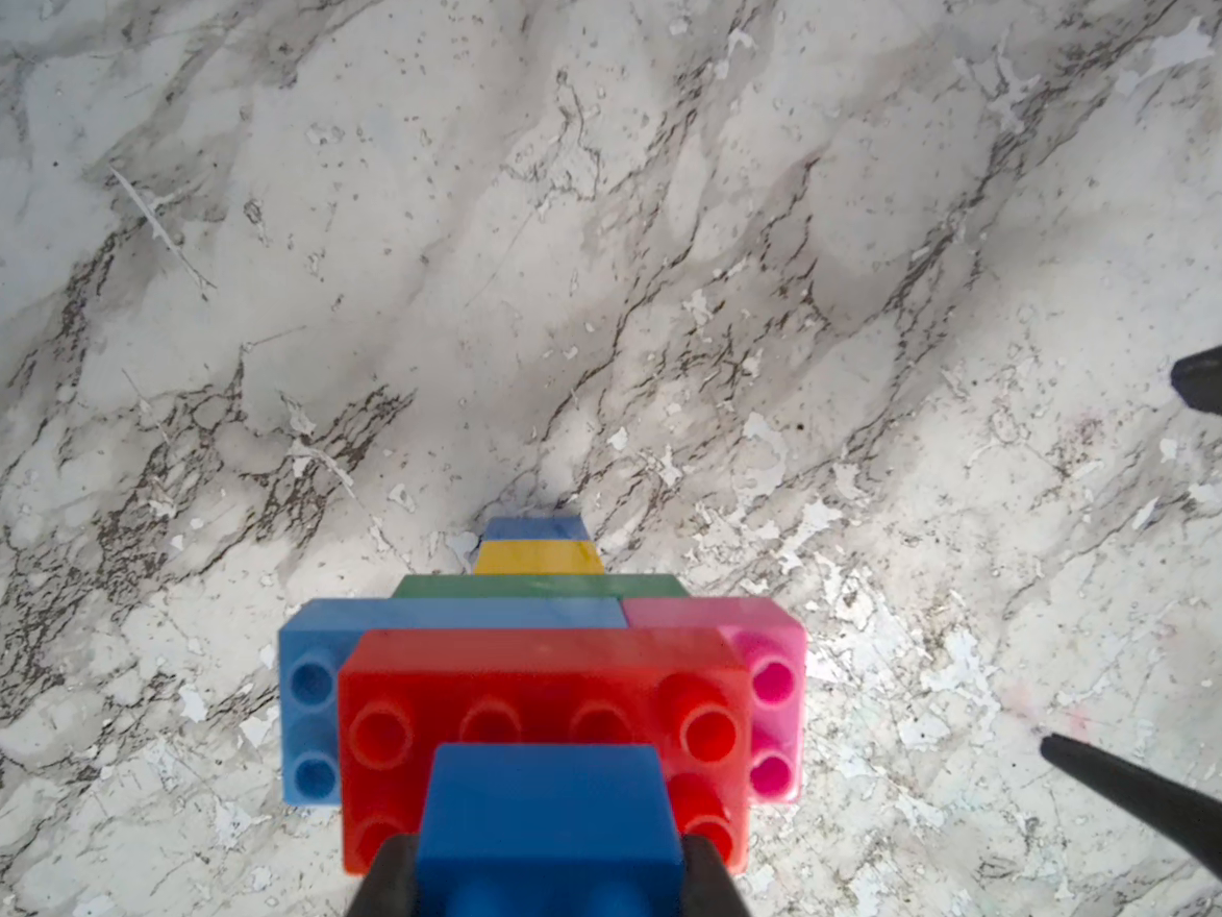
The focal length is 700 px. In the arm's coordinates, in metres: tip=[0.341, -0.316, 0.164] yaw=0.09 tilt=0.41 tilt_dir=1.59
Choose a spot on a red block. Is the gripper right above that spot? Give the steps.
Red block: pixel (433, 688)
Going straight down, the gripper lands at: (530, 865)
Gap right in the picture ≈ -0.013 m
Gap up in the picture ≈ 0.021 m
Picture right, in the arm's axes = (cos(yaw), sin(yaw)) = (cos(0.09), sin(0.09)) = (0.996, 0.090)
Picture up, in the arm's axes = (-sin(yaw), cos(yaw)) = (-0.090, 0.996)
Move = gap right · picture right + gap up · picture up = -0.013 · (0.996, 0.090) + 0.021 · (-0.090, 0.996) = (-0.015, 0.020) m
Goal = tip + move = (0.341, -0.316) + (-0.015, 0.020) = (0.326, -0.296) m
Length of the move = √((-0.015)² + 0.020²) = 0.025 m
Lined up (within 0.02 m)? 0.025 ≥ 0.02, so no
